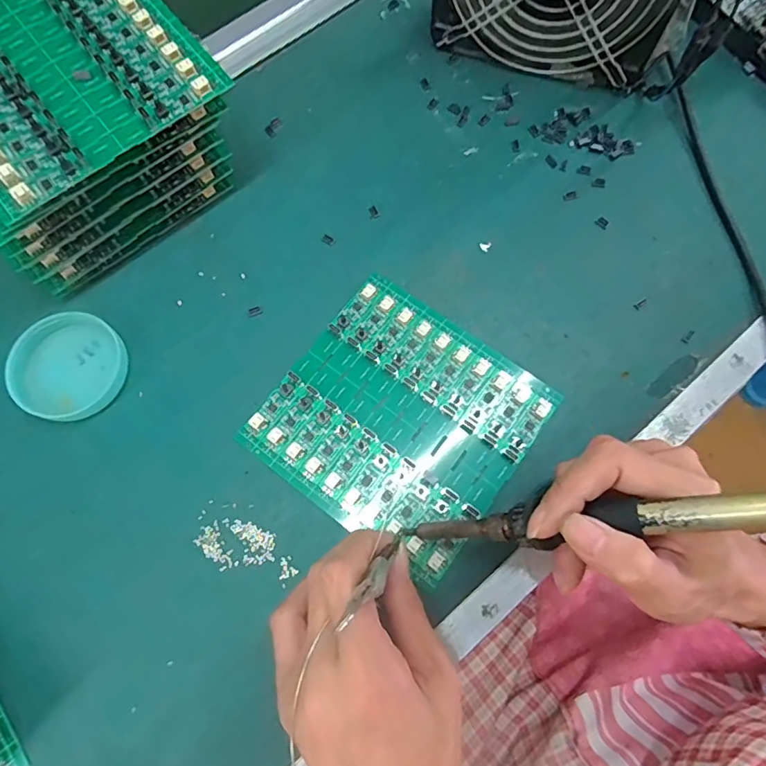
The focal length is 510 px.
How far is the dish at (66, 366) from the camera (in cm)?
30.8
